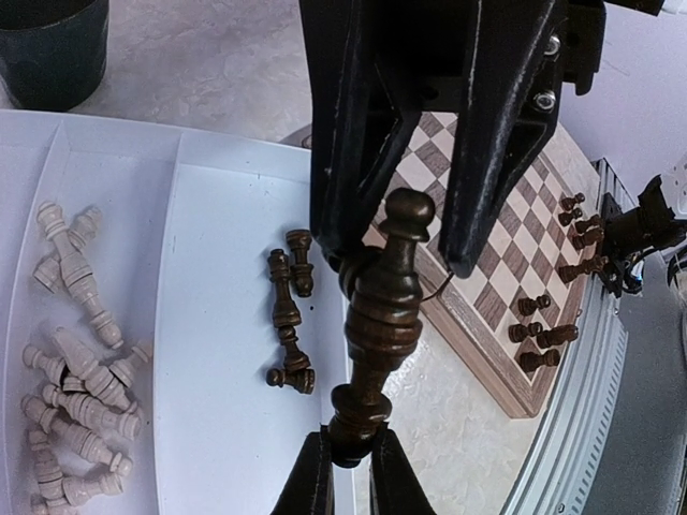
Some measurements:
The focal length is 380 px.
Q: The dark brown chessman at (378, 323) or the point at (50, 250), farther from camera? Answer in a sentence.
A: My answer is the point at (50, 250).
Q: the camera and the point at (125, 231) more than 100 mm apart? Reply YES or NO.
A: YES.
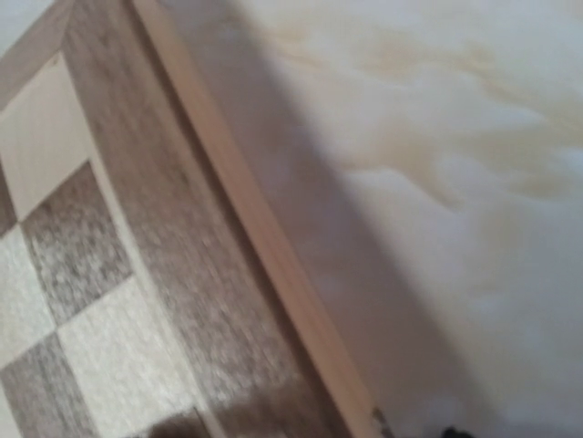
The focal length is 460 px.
Q: The bench at (474, 137) or the point at (246, 31), farther from camera? Answer in a sentence.
A: My answer is the point at (246, 31).
Q: the camera and the point at (245, 84) more than 70 mm apart? Reply YES or NO.
A: YES.
